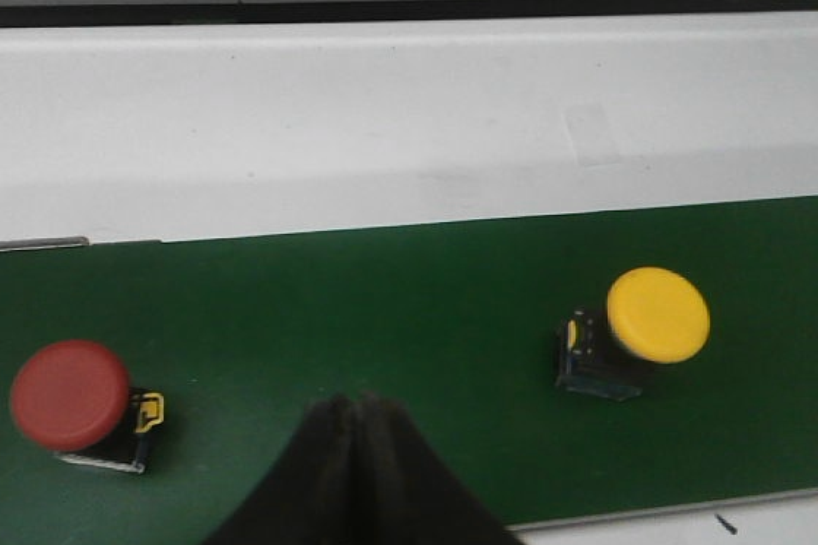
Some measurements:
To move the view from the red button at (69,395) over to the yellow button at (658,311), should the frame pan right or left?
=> right
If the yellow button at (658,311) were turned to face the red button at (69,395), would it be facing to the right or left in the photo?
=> left
